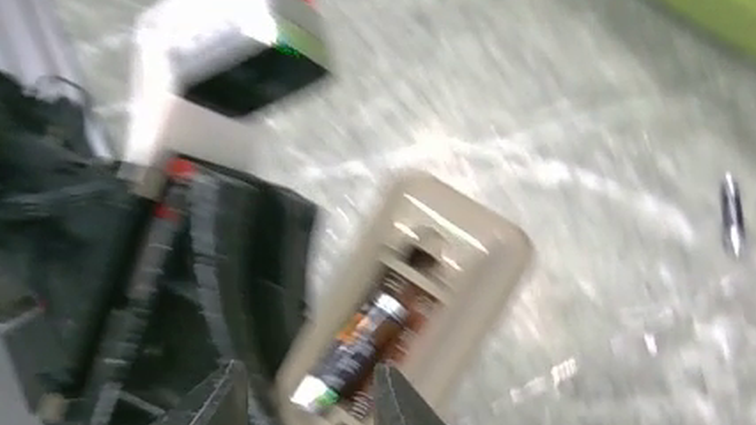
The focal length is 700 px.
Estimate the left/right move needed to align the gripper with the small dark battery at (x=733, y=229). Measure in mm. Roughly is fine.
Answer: 244 mm to the right to line up with the small dark battery at (x=733, y=229).
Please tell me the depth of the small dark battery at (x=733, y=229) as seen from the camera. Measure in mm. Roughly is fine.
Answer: It's roughly 413 mm from the lens.
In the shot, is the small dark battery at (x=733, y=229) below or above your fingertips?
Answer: The small dark battery at (x=733, y=229) appears above the fingertips in the shot.
